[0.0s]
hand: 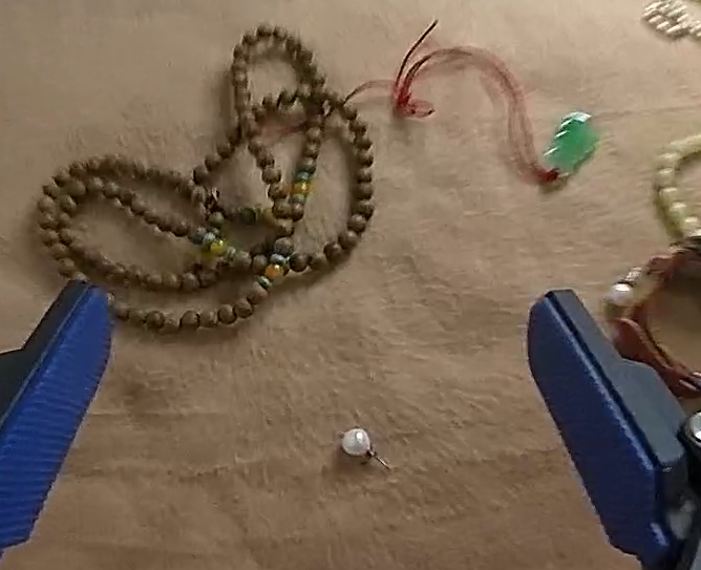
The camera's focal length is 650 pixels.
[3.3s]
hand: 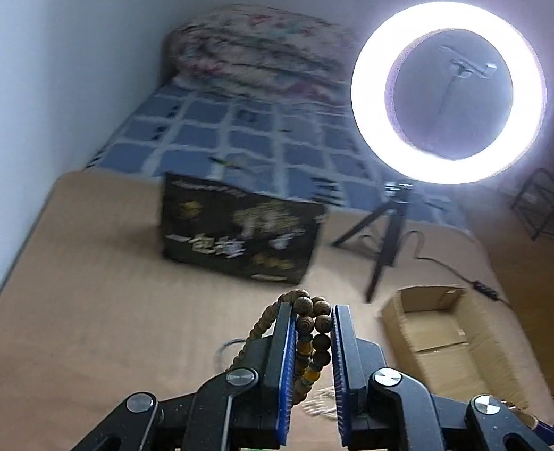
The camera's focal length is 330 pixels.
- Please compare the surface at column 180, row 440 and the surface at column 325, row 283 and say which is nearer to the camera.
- The surface at column 180, row 440.
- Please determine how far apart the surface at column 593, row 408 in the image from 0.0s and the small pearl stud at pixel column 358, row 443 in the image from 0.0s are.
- Roughly 4.9 in.
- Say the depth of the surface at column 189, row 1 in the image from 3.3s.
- Roughly 41.4 in.
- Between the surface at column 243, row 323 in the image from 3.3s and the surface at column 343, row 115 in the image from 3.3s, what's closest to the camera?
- The surface at column 243, row 323 in the image from 3.3s.
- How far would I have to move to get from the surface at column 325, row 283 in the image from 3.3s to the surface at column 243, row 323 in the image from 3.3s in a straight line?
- Roughly 6.5 in.
